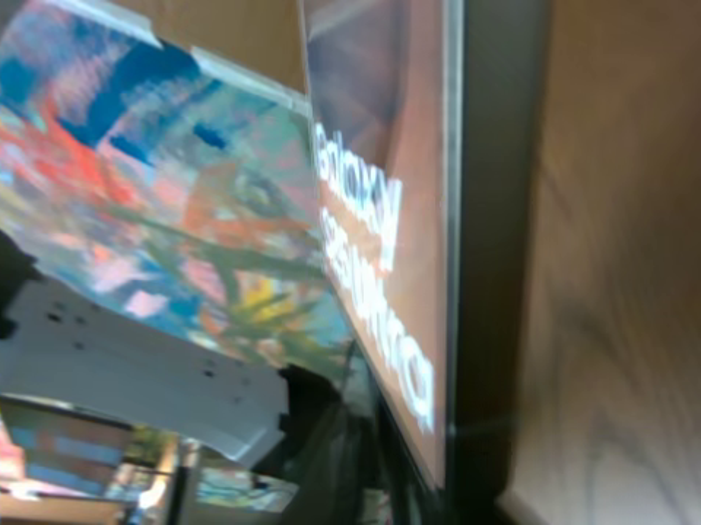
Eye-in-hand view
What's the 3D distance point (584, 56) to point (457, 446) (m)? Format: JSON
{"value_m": 0.448}
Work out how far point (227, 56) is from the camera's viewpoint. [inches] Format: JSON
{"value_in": 30.0}
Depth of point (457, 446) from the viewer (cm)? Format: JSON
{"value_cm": 6.6}
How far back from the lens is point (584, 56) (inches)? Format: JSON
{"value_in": 16.2}
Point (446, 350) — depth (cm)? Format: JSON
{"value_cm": 6.3}
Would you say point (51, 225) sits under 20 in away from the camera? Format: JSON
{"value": false}
